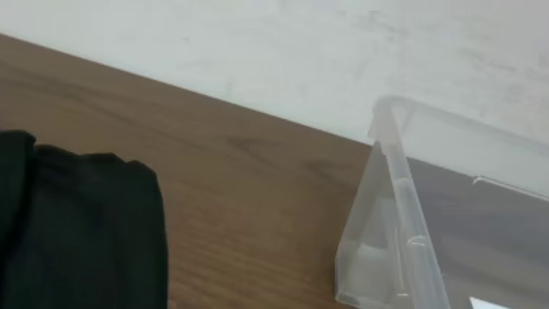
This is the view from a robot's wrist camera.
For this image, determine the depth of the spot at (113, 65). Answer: I'd estimate 0.615 meters.
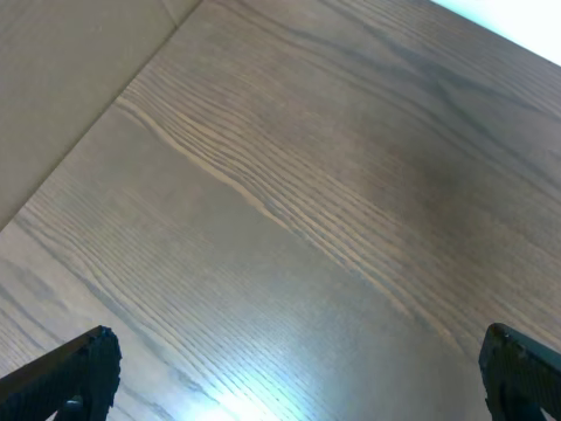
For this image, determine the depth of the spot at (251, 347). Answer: I'd estimate 0.410 meters.
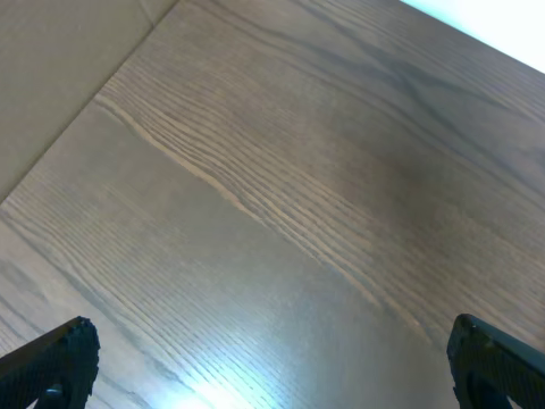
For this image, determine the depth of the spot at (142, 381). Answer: I'd estimate 0.403 meters.
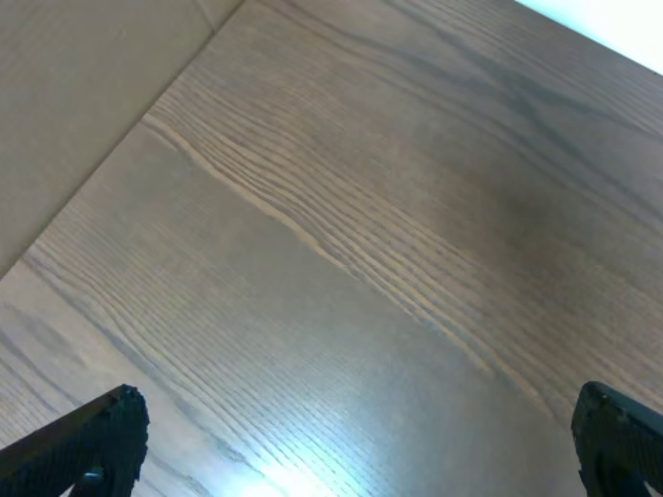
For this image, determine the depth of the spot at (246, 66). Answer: I'd estimate 0.508 meters.
